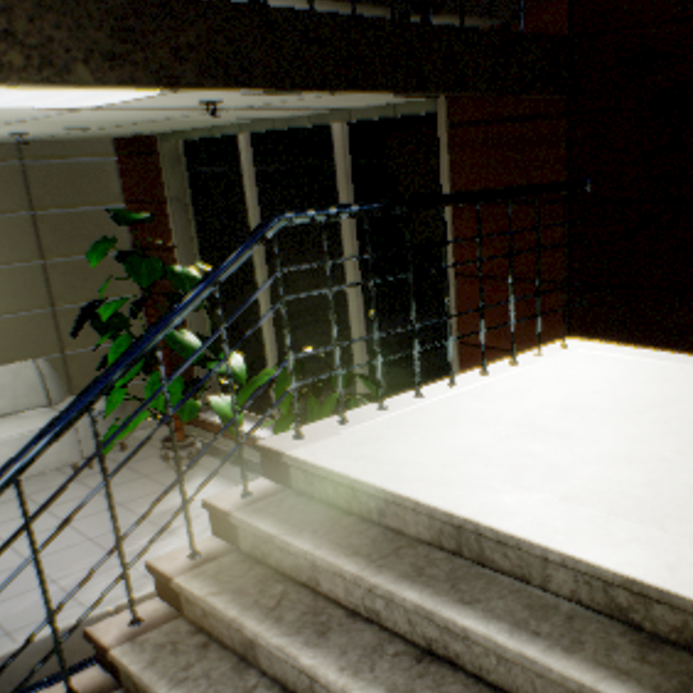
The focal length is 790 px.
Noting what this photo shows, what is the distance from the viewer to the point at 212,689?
267 centimetres

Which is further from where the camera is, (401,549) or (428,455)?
(428,455)

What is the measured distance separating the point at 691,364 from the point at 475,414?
141cm

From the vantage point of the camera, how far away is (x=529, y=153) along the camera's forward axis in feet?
16.4

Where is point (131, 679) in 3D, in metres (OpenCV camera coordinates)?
(-0.79, 1.26, 2.93)

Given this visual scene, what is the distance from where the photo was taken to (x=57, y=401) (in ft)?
29.2

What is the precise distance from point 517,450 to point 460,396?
2.76ft

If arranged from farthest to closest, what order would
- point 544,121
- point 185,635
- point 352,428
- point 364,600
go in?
point 544,121 → point 352,428 → point 185,635 → point 364,600

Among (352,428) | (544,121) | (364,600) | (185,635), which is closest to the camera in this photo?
(364,600)

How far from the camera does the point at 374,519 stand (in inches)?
119

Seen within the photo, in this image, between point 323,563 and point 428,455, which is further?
point 428,455

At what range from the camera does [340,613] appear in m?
2.73

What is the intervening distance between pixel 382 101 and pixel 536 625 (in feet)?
13.8

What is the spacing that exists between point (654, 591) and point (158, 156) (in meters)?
7.59

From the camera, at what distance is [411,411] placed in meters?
3.80

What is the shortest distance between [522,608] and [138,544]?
498cm

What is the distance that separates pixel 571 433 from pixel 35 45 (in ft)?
7.91

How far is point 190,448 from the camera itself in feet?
26.8

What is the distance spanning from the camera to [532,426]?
3.43 meters

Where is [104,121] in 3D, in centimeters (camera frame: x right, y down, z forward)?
(-172, -159, 625)

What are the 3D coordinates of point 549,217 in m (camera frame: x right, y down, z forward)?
(1.31, -0.79, 4.98)

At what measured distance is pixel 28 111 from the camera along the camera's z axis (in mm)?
5025

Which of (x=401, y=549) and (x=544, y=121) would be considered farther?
(x=544, y=121)
